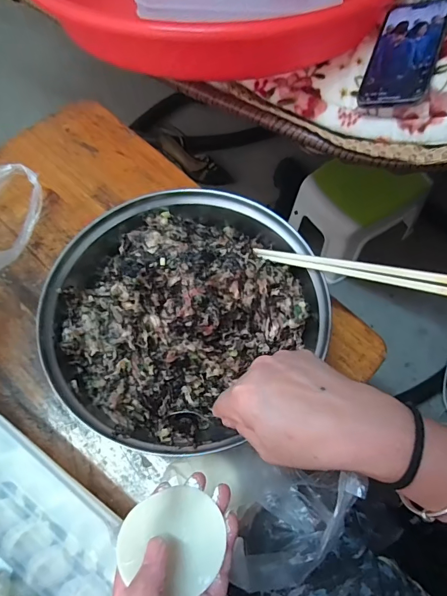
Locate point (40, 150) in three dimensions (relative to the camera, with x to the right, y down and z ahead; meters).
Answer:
(-0.251, -0.200, 0.579)

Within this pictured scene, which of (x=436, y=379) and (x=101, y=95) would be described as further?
(x=101, y=95)

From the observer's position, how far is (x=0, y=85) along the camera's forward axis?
4.632 ft

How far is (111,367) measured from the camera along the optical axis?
398 mm

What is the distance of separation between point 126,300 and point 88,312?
4.0cm

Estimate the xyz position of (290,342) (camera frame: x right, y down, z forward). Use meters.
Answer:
(0.070, 0.048, 0.410)

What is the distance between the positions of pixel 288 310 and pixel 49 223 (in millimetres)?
334

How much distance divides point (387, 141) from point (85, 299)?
40.3cm

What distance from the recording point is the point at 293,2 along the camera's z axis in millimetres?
577

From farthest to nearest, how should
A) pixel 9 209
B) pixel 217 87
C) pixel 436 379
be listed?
pixel 436 379, pixel 217 87, pixel 9 209

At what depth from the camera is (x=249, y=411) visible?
0.26 metres

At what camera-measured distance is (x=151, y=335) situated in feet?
1.36

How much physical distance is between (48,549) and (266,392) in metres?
0.25

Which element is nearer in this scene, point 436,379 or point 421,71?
point 421,71

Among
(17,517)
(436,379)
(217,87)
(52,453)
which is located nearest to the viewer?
(17,517)

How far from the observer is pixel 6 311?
47.9cm

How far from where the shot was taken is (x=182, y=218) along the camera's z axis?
0.46 m

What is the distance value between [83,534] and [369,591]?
0.887 ft

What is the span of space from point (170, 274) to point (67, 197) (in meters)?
0.23

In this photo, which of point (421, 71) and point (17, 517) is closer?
point (17, 517)

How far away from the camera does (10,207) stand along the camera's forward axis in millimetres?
542

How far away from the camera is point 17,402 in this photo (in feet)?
1.41

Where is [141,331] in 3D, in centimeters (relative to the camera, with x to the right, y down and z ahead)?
(-8.2, 3.5, 40.8)
